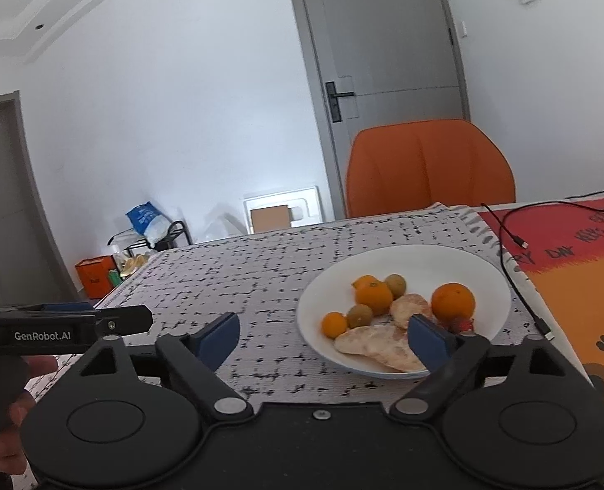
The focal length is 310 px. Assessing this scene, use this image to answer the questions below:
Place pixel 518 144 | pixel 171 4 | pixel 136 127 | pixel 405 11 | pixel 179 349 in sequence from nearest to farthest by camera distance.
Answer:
pixel 179 349 < pixel 518 144 < pixel 405 11 < pixel 171 4 < pixel 136 127

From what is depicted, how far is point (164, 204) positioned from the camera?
2004mm

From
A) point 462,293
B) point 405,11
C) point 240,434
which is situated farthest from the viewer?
point 405,11

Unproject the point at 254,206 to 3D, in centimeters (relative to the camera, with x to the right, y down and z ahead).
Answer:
(-29.1, -23.5, 188.6)

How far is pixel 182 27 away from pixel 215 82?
1.559ft

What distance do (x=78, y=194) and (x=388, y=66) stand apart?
2.477 meters

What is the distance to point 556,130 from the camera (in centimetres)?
71.5

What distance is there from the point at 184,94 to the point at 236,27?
524mm

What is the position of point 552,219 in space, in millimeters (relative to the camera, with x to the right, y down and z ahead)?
(436, -44, 408)

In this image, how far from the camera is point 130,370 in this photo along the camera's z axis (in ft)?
0.216

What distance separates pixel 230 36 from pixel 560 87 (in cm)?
168.6

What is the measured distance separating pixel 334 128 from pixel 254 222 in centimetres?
74.6

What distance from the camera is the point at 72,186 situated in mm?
2028

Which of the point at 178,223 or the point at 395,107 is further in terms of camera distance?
the point at 178,223

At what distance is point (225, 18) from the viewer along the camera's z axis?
4.730 feet

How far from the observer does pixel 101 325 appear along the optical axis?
14.9 centimetres

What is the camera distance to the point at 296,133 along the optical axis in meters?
1.699

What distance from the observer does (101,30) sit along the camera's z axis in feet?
4.875

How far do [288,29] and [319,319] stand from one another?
1.733 m

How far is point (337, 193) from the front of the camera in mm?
1800

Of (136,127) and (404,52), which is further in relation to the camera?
(136,127)

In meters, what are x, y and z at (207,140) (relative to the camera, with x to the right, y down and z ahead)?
(-0.594, -0.643, 1.785)

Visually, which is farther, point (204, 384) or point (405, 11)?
point (405, 11)
